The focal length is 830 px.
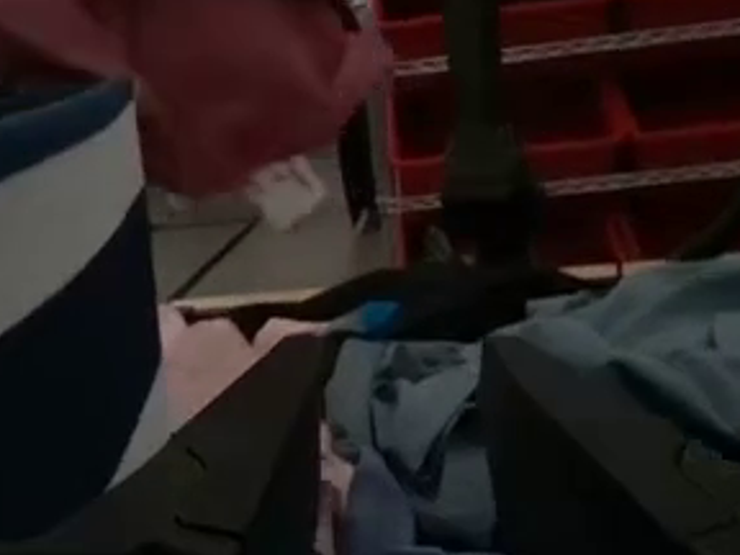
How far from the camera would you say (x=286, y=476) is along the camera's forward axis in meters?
0.073

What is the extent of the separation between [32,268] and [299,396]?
0.401 feet

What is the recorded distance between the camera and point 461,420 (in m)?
0.440

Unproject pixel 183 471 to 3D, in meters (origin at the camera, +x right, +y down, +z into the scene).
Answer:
(-0.015, 0.016, 0.069)

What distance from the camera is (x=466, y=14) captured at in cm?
69.1

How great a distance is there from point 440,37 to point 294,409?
2.106 m

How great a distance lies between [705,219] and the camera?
7.392 ft

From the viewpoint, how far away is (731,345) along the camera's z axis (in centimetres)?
47.9

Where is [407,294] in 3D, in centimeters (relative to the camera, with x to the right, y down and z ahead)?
(2.9, 1.3, 68.5)

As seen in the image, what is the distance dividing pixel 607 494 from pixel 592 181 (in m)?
2.196

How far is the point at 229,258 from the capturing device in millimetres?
4672

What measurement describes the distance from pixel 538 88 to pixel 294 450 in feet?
7.485

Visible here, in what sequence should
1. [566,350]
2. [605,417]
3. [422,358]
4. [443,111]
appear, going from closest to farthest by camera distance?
[605,417] < [566,350] < [422,358] < [443,111]

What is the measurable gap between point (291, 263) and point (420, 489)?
3.943 m

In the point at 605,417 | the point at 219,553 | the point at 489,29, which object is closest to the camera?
the point at 219,553

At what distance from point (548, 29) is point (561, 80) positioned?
7.27 inches

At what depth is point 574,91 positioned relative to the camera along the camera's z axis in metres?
2.245

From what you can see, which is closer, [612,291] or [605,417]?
[605,417]

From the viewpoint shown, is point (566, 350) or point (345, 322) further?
point (345, 322)

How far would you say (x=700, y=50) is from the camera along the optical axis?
213.9 cm

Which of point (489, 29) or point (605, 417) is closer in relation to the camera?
point (605, 417)

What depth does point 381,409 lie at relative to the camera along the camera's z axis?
1.563 feet

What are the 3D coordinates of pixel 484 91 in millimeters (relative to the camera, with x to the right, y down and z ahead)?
(97, -161, 712)
